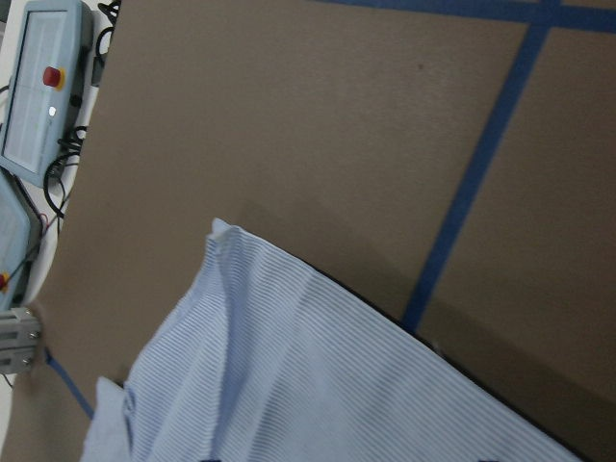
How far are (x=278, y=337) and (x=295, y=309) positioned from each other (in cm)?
2.5

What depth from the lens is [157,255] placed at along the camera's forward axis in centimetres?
37.6

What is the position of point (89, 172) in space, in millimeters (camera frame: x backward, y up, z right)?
(-459, 59, -227)

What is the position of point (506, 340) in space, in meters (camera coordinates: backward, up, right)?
(-0.207, -0.051, 0.092)

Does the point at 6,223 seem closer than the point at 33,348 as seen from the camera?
No

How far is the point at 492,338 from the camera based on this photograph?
0.211 m

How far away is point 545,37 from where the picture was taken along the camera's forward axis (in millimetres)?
208

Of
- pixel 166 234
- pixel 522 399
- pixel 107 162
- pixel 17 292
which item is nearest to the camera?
pixel 522 399

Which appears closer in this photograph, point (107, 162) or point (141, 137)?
point (141, 137)

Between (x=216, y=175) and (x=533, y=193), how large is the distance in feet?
0.726

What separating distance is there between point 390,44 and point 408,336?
6.49 inches

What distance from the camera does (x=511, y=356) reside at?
20.5cm

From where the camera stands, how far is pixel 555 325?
195 mm

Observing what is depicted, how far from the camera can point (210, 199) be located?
341 millimetres

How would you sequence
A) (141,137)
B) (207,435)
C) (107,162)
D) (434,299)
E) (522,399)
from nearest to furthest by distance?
1. (522,399)
2. (434,299)
3. (207,435)
4. (141,137)
5. (107,162)

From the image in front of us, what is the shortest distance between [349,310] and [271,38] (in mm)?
199

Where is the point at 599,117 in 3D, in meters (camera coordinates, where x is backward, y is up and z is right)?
(-0.192, 0.049, 0.126)

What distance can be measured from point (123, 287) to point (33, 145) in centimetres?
47.7

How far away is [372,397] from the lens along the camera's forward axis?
9.36 inches

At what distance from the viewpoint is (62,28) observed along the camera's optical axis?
0.695 m

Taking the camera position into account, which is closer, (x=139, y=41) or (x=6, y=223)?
(x=139, y=41)

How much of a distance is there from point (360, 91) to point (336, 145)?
3.5cm

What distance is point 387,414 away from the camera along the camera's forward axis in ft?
0.764
